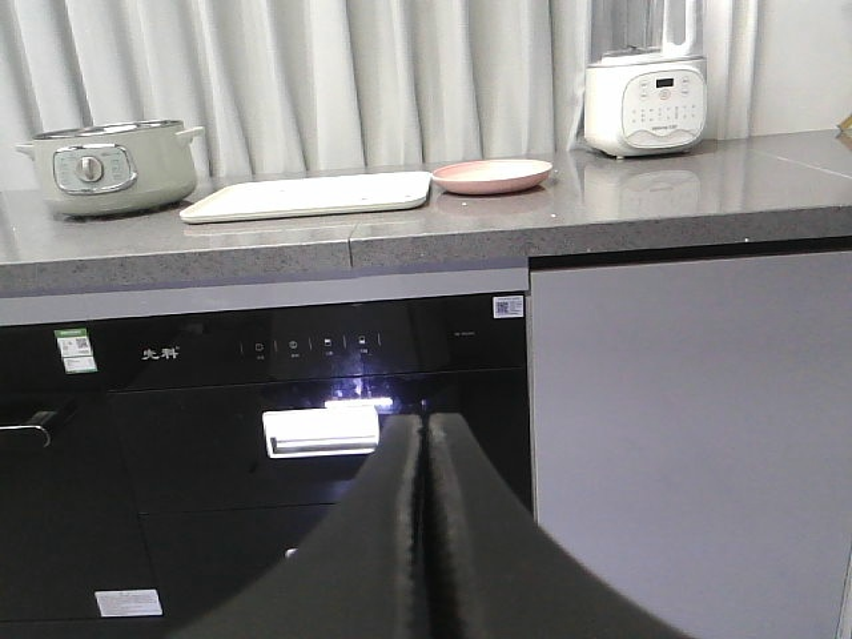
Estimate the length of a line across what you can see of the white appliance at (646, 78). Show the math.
Physical size ≈ 21.0 cm
Endpoints: (586, 78), (704, 78)
Size in the image = 704 - 586 = 118 px
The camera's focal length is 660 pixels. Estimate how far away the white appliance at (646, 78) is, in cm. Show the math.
Distance = focal length × physical size / size in the image = 660 × 21.0 / 118 = 117.5 cm
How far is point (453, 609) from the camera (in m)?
0.07
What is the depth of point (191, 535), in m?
1.02
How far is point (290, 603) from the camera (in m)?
0.06
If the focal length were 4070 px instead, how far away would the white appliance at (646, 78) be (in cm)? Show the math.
Distance = focal length × physical size / size in the image = 4070 × 21.0 / 118 = 724.3 cm
